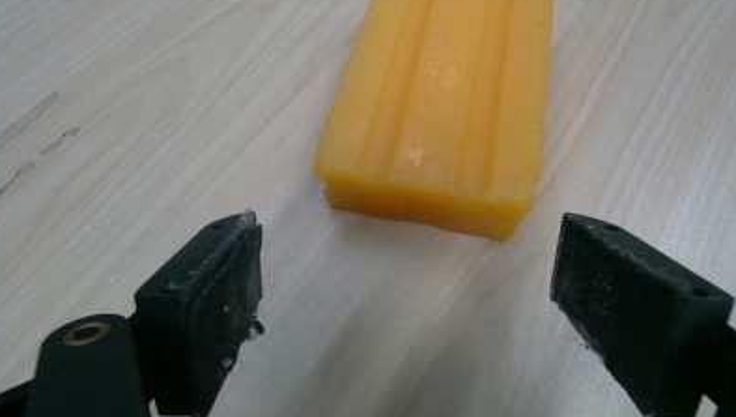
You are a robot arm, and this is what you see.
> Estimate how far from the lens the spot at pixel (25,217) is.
The camera is 16.6cm from the spot at pixel (25,217).
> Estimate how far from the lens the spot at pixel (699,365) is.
The camera is 6.4cm from the spot at pixel (699,365).
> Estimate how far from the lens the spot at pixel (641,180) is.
The camera is 15.4cm from the spot at pixel (641,180).
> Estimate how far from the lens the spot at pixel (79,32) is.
The camera is 21.5cm from the spot at pixel (79,32).
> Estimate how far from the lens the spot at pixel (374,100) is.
The camera is 13.8cm from the spot at pixel (374,100).
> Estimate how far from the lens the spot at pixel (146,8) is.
The camera is 22.0cm from the spot at pixel (146,8).
